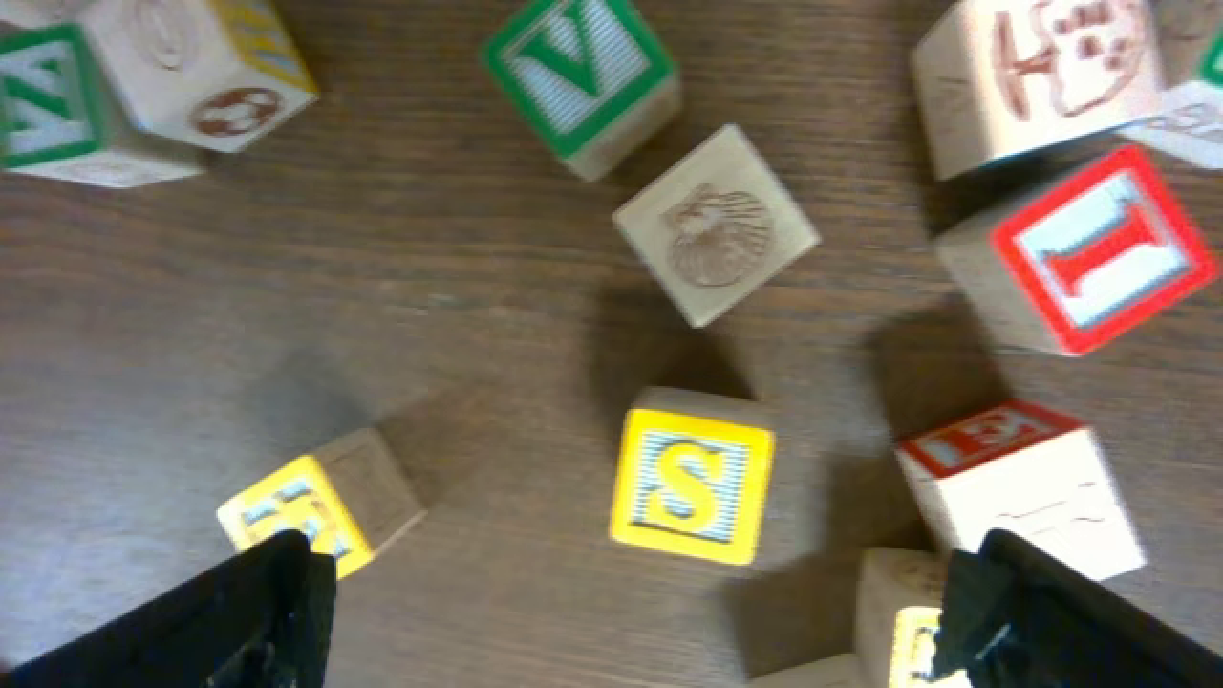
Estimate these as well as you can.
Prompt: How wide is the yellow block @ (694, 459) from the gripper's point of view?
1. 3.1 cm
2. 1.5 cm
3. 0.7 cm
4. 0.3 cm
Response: 1

